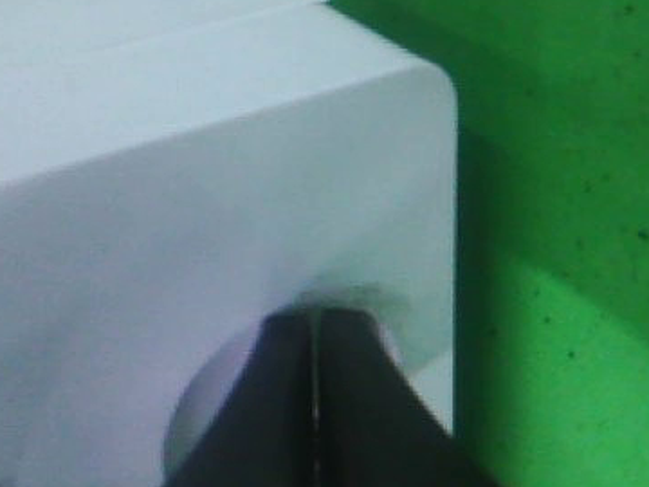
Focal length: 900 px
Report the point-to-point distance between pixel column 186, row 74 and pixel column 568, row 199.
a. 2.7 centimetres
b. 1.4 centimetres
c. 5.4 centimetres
c.
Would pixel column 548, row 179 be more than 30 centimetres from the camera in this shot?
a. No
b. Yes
a.
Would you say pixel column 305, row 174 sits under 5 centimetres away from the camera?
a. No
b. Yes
a.
